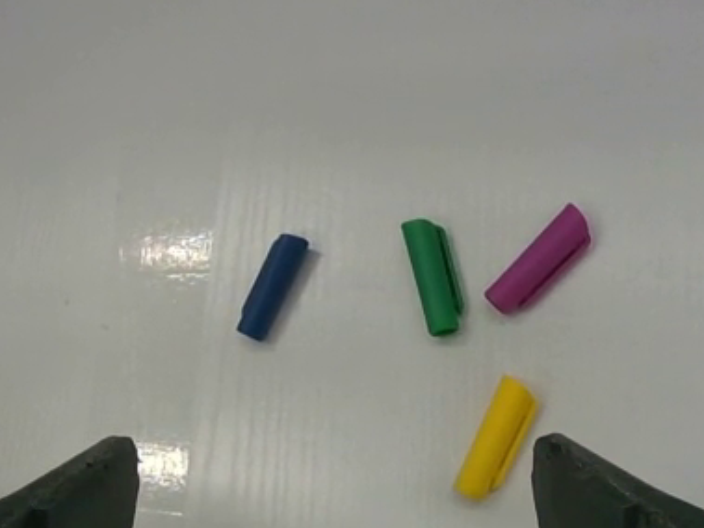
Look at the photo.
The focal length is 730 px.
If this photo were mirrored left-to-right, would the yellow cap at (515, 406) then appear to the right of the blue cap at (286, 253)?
No.
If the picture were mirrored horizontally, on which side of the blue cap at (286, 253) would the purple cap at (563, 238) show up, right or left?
Left.
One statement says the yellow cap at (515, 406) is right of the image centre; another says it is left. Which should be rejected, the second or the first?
The second.
